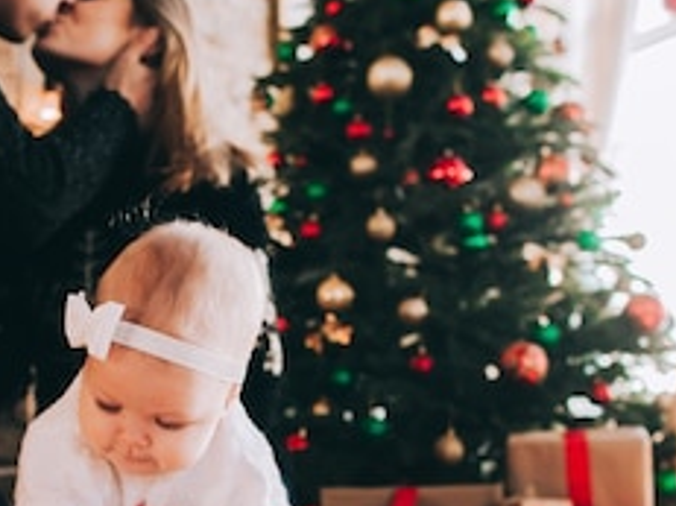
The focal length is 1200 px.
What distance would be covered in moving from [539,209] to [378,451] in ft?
2.35

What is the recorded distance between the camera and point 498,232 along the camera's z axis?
297 cm

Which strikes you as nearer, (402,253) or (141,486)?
(141,486)

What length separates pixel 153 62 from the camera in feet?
5.74

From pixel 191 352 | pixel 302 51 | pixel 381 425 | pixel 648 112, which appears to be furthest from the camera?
pixel 648 112

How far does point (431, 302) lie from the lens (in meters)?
2.83

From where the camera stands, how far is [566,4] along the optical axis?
183 inches

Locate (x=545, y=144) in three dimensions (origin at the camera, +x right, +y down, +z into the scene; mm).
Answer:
(493, -254, 3073)

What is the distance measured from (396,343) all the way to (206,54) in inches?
67.7

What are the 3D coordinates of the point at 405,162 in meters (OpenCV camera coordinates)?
(0.15, -0.21, 2.95)

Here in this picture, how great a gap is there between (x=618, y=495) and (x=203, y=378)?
165 cm

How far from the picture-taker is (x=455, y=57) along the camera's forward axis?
10.3 ft

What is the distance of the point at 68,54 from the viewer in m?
1.73

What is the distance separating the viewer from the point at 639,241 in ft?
10.0

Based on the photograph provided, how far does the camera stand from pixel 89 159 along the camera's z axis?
4.91 feet

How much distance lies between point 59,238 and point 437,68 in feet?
5.31

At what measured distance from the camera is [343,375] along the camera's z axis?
2.75 m

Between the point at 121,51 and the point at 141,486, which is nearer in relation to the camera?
the point at 141,486

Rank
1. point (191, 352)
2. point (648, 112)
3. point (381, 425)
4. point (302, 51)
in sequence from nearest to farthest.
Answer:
point (191, 352), point (381, 425), point (302, 51), point (648, 112)

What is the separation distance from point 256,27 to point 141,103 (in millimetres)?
2691

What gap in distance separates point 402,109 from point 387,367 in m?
0.67

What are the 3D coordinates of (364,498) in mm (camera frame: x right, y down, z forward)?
(56, 514, 2505)
